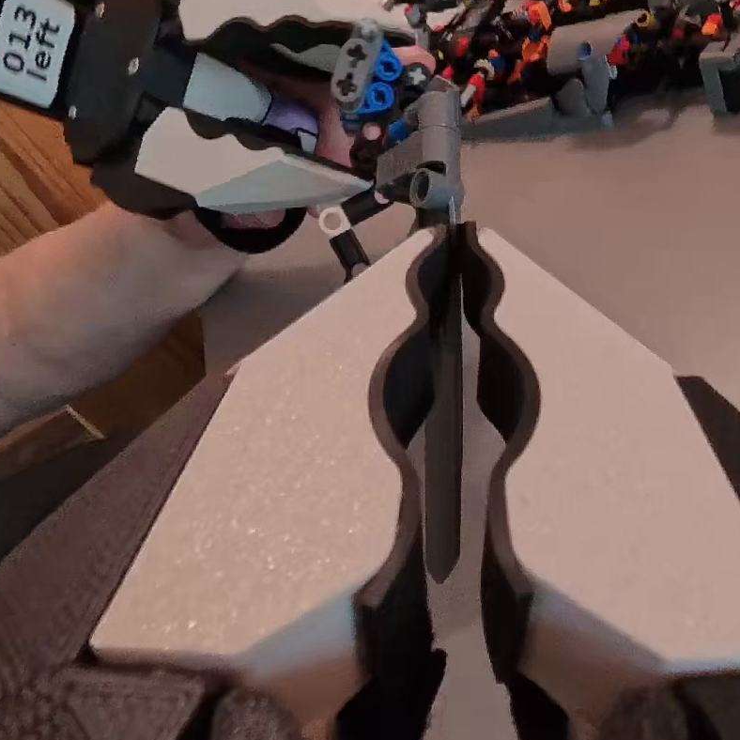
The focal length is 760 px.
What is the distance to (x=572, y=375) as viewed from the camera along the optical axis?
9.3cm

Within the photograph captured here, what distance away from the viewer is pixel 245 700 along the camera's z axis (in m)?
0.064

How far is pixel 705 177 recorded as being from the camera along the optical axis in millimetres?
306

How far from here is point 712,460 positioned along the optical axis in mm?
80

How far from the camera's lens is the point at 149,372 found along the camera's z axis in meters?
0.843

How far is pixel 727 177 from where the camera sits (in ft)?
0.983

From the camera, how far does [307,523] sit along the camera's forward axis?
3.07 inches

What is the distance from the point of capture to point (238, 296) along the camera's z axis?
0.434m

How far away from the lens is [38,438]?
2.037 m
